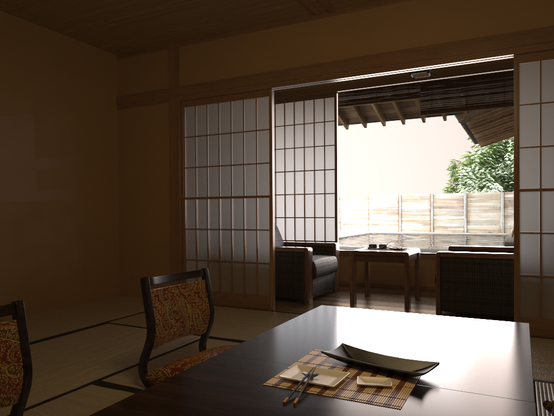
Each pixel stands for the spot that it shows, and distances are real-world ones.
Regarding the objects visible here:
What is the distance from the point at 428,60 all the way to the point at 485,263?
5.28 ft

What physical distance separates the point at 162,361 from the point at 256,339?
43.8 inches

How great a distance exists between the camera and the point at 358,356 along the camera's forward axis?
161cm

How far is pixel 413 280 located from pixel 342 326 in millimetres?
3418

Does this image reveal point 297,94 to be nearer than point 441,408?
No

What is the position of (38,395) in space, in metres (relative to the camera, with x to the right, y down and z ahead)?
(-1.13, 0.84, 2.28)

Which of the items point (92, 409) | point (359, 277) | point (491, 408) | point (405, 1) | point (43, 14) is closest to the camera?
point (491, 408)

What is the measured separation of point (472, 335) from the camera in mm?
1937

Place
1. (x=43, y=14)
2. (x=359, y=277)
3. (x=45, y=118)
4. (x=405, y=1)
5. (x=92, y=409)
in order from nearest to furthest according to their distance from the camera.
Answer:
1. (x=92, y=409)
2. (x=405, y=1)
3. (x=43, y=14)
4. (x=45, y=118)
5. (x=359, y=277)

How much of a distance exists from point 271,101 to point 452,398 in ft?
10.9

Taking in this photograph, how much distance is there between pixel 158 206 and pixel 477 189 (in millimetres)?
13219

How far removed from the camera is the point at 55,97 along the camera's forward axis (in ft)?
14.2

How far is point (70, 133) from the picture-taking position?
4.47m

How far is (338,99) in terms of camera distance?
5.72 m

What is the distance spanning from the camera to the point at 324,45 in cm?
395

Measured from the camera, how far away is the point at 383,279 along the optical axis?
544 cm

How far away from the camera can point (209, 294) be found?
8.88ft

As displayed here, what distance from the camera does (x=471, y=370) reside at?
1.51m

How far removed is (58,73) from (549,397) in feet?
14.5

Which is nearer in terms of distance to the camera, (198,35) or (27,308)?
(27,308)

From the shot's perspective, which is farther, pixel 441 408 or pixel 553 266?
pixel 553 266

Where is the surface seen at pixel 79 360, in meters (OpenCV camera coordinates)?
(-1.16, 0.84, 2.81)

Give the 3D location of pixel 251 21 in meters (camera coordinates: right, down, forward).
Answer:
(-0.22, -1.69, 4.14)
